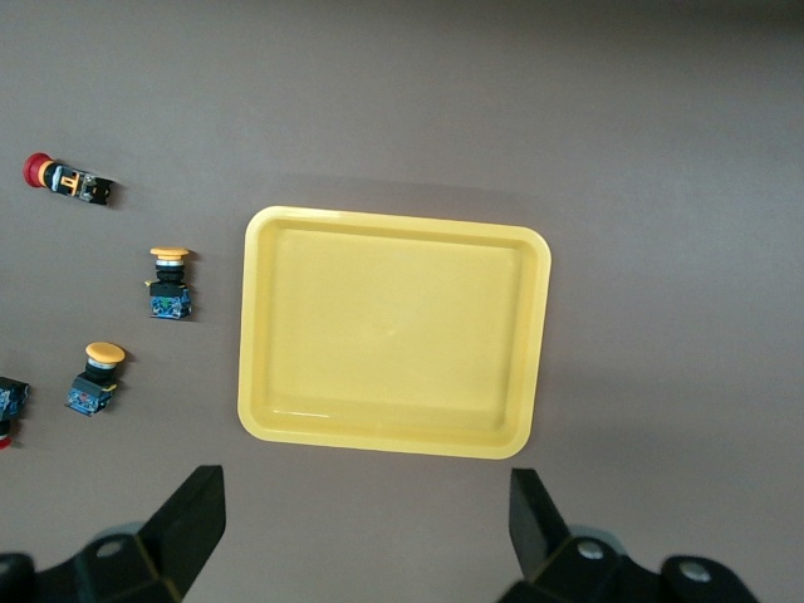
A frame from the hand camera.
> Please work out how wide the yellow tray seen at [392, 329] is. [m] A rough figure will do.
Roughly 0.33 meters.
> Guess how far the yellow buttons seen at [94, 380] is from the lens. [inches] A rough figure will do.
Its depth is about 22 inches.
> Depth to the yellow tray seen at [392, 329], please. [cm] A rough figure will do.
That's 57 centimeters.
